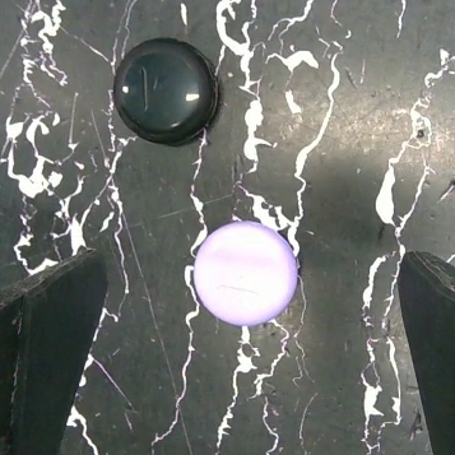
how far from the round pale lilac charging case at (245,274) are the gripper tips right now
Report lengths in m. 0.083 metres
